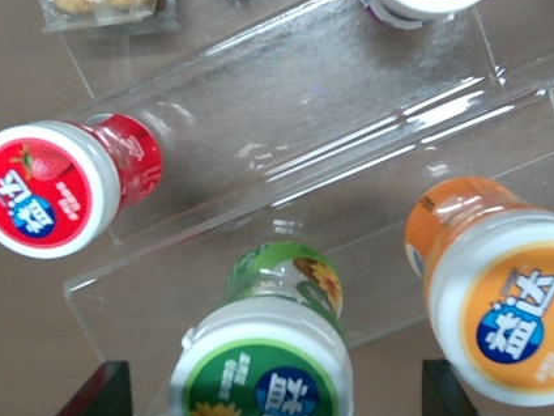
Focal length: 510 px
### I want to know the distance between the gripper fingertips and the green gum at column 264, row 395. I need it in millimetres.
About 13 millimetres straight-line.

